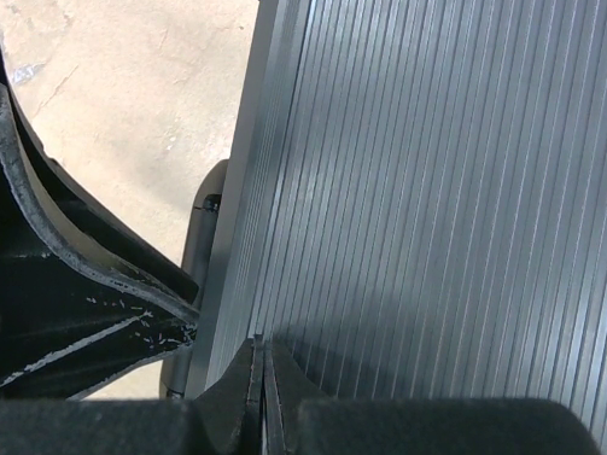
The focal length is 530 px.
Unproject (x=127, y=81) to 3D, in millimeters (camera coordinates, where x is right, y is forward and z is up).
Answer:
(-102, 296, 85)

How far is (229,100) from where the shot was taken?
0.900ft

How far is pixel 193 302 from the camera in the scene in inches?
7.77

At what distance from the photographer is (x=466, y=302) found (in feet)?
0.451

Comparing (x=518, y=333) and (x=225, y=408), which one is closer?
(x=225, y=408)

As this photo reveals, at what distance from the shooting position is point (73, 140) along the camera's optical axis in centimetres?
30.6

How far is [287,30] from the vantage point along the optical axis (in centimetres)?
15.7

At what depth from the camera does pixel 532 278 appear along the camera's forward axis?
13.3 centimetres

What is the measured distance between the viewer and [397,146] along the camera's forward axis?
0.475 feet

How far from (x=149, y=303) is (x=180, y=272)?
0.040 m

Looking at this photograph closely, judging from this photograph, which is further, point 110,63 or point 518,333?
point 110,63

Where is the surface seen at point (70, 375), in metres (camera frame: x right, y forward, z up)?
(-0.070, 0.153, -0.044)

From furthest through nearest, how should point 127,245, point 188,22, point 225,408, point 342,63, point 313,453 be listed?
1. point 188,22
2. point 127,245
3. point 342,63
4. point 225,408
5. point 313,453

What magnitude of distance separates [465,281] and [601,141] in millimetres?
47

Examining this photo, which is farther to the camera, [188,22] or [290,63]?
[188,22]

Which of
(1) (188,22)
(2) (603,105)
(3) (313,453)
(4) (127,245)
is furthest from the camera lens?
(1) (188,22)

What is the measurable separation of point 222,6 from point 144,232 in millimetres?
131

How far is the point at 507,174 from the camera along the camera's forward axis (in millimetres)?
136

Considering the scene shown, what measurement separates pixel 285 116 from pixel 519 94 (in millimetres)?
64

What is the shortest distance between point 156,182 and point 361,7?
172mm

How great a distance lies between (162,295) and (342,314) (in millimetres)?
57

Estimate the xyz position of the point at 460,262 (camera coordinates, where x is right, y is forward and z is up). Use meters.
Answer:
(0.040, 0.138, -0.009)

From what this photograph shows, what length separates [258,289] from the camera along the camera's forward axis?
0.509 ft
